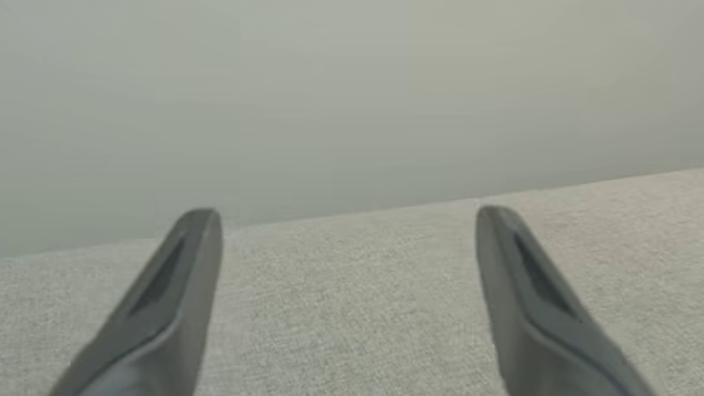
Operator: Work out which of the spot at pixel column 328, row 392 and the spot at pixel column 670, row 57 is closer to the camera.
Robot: the spot at pixel column 328, row 392
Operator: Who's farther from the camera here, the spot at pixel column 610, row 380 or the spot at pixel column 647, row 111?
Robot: the spot at pixel column 647, row 111
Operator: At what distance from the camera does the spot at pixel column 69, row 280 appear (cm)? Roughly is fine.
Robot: 33 centimetres
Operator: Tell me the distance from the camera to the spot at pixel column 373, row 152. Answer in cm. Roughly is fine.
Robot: 63 centimetres
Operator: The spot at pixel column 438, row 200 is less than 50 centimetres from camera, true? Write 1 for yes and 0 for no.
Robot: 0
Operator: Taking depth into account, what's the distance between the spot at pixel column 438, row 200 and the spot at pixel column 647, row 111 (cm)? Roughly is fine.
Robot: 25 centimetres
